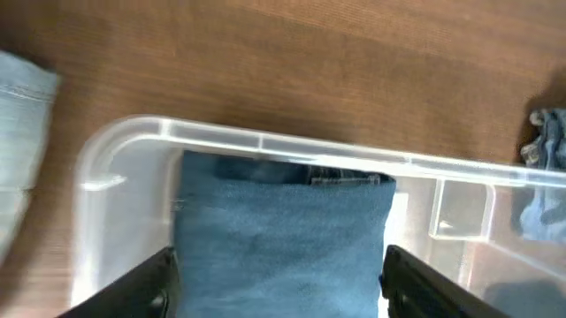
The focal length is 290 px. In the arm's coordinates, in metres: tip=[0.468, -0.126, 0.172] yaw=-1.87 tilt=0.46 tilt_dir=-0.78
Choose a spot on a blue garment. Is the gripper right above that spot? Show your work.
Blue garment: at (279, 221)
Spot straight below the gripper: (250, 202)
Gap right in the image ≈ 0.019 m
Gap up in the image ≈ -0.014 m
Image right, in the arm's axes = (cos(yaw), sin(yaw)) = (cos(-1.87), sin(-1.87)) = (-0.295, -0.956)
Image up, in the arm's axes = (-sin(yaw), cos(yaw)) = (0.956, -0.295)
Move = gap right · image right + gap up · image up = 0.019 · (-0.295, -0.956) + (-0.014) · (0.956, -0.295) = (-0.019, -0.014) m
Goal = tip + move = (0.468, -0.126) + (-0.019, -0.014) = (0.449, -0.140) m
Distance to move = √((-0.019)² + (-0.014)²) = 0.024 m
Lined up (within 0.02 m)? 0.024 ≥ 0.02, so no
